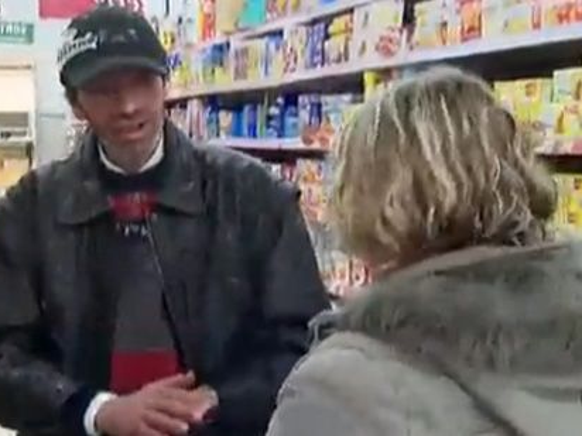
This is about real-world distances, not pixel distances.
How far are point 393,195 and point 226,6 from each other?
17.3 feet

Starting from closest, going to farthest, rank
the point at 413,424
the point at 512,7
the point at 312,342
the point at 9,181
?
1. the point at 413,424
2. the point at 312,342
3. the point at 512,7
4. the point at 9,181

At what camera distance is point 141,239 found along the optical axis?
2.10 m

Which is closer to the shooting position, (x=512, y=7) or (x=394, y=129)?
(x=394, y=129)

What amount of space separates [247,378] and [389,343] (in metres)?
0.76

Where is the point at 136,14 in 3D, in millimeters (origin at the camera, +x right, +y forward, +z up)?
(-266, 2186, 350)

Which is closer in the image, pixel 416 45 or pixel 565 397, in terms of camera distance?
pixel 565 397

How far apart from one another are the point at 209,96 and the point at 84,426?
17.5ft

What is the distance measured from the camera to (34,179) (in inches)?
85.1

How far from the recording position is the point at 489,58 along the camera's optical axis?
3.91m

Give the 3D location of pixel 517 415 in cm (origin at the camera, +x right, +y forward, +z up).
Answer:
(24, 134, -21)

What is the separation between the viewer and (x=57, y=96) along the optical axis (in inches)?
660

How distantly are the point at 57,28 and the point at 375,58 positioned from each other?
9.77 meters

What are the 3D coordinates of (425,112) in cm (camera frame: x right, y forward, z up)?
(15, 141, 12)

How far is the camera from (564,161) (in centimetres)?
340

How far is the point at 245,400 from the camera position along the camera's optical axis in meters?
2.04

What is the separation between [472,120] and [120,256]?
86 centimetres

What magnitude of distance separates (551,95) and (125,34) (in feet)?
4.74

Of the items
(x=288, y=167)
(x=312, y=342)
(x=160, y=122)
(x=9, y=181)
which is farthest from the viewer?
(x=9, y=181)

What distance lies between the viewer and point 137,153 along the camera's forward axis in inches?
83.5

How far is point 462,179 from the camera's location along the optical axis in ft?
4.48

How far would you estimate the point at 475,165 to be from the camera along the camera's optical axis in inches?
54.3

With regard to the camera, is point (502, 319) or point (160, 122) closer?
point (502, 319)
